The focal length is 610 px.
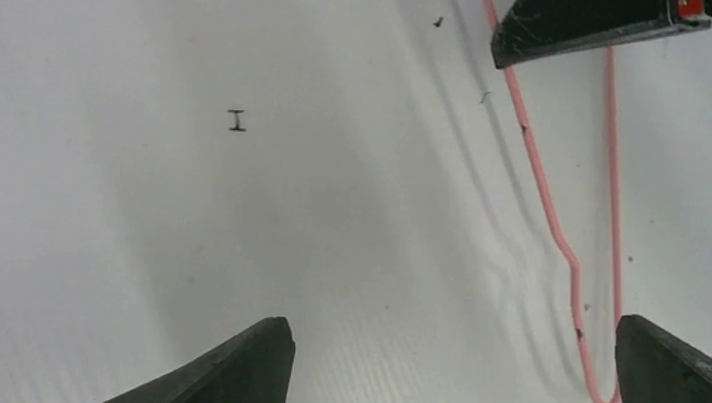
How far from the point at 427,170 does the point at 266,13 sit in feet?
0.330

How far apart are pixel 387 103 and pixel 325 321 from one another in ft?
0.350

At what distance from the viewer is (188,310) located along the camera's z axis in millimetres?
255

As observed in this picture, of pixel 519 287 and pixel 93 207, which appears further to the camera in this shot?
pixel 519 287

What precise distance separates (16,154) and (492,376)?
8.53 inches

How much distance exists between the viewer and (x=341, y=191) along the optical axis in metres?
0.282

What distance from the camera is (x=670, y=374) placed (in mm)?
100

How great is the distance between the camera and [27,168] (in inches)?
9.95

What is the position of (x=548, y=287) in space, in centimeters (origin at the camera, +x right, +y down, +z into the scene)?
(9.9, 4.4, 30.0)

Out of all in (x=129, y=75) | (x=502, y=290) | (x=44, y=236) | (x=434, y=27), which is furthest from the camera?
(x=434, y=27)

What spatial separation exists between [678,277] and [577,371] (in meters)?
0.089

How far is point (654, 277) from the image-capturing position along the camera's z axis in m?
0.319

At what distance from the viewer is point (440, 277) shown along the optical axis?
0.286 metres

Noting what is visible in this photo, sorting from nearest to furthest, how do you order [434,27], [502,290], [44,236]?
[44,236] → [502,290] → [434,27]

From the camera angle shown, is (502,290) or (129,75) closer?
(129,75)

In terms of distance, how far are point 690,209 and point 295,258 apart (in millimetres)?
233

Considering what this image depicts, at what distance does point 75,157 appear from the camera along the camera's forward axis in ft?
0.845

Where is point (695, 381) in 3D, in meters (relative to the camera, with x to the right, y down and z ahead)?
(0.055, 0.029, 0.090)

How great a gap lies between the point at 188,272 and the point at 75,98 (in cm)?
8.0

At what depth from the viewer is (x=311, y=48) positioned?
29.3 centimetres

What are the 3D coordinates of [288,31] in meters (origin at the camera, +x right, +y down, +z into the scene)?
(-0.029, -0.076, 0.292)

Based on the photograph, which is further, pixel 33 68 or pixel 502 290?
pixel 502 290

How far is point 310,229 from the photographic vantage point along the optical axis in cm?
27.5
